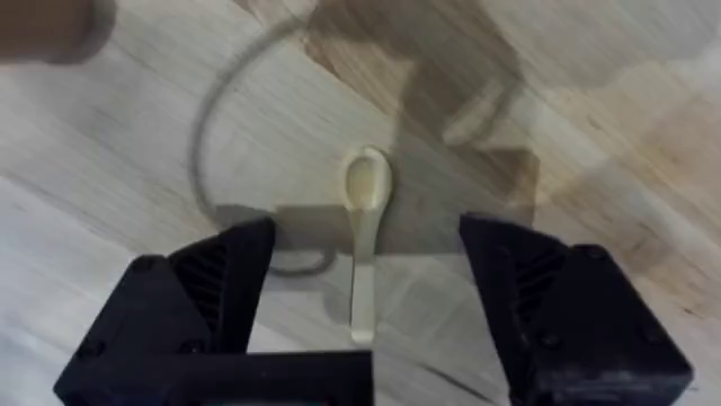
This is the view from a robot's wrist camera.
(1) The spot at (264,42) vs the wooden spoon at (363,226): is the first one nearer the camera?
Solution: yes
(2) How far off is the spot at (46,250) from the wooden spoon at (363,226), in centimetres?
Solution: 17.0 centimetres
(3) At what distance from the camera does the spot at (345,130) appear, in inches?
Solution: 7.5 inches
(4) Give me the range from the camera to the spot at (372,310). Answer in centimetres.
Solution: 22.5 centimetres
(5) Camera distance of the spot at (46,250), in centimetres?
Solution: 22.0 centimetres
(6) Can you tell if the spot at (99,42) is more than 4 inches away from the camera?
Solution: yes
